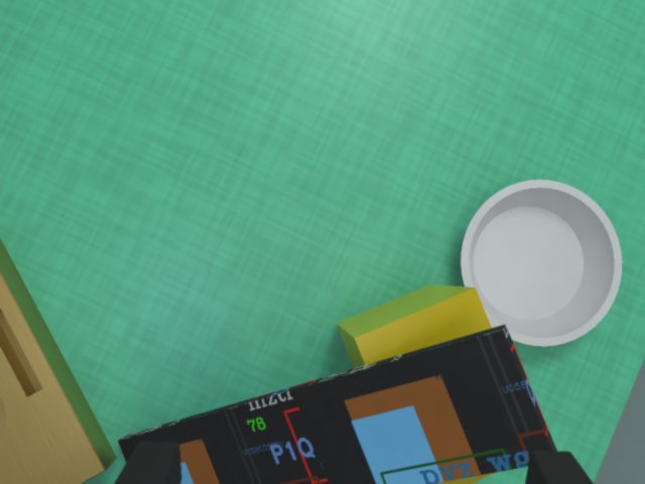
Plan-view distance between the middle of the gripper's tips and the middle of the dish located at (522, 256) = 13.4 cm
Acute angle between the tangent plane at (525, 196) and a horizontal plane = 64°
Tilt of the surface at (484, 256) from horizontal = 0°
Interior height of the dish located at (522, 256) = 1.7 cm
